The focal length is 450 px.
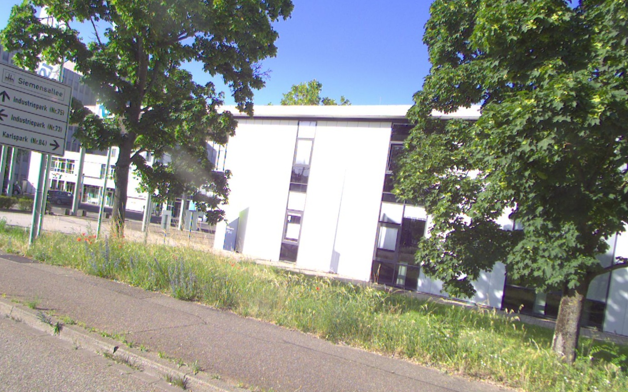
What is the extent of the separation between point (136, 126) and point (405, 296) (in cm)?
1124

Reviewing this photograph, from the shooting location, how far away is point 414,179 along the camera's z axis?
9.23 metres

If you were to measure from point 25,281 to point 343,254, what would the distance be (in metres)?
17.0

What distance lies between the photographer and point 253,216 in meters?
25.9

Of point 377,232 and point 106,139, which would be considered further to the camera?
point 377,232

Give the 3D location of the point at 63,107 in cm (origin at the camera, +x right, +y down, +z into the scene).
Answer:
(-645, -218, 1149)

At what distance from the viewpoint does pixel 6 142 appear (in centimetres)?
1041

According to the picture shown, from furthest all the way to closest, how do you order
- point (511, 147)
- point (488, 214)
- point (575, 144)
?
point (488, 214)
point (575, 144)
point (511, 147)

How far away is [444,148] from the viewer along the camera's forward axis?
10.1 meters

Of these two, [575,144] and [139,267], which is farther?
[139,267]

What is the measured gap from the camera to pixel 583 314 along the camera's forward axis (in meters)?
8.06

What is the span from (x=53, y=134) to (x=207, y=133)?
14.3 feet

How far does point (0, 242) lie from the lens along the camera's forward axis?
11576mm

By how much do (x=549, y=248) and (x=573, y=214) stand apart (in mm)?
567

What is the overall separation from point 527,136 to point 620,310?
15768 mm

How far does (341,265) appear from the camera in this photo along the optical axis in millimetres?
22887

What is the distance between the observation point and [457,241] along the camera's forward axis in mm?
9648

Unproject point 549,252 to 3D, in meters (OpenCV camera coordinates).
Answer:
(3.22, 0.75, 6.31)

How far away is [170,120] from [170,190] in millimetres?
4958

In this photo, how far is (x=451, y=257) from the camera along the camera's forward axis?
9063mm

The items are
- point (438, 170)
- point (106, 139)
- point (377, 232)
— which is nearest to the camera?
point (438, 170)

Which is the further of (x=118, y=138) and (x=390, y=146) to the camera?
(x=390, y=146)

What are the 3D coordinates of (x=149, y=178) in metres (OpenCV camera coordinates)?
(-5.58, -0.57, 15.09)
